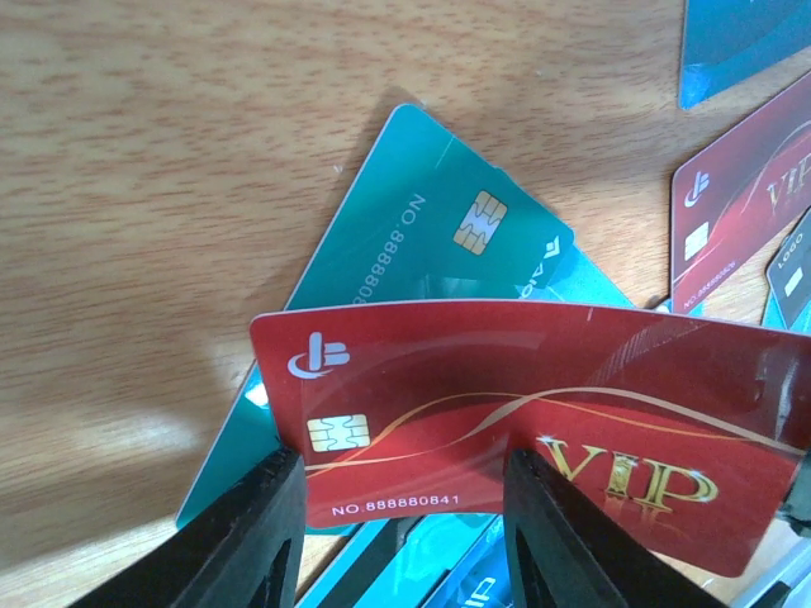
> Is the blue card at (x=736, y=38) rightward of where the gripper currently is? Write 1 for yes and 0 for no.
1
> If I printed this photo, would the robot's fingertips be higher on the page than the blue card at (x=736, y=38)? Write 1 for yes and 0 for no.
0
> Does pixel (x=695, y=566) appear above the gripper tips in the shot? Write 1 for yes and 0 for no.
0
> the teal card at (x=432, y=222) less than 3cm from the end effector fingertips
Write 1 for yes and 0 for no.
0
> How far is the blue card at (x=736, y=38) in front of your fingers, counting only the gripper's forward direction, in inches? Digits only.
2.6
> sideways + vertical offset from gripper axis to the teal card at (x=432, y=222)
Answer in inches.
0.2 right, 1.8 up
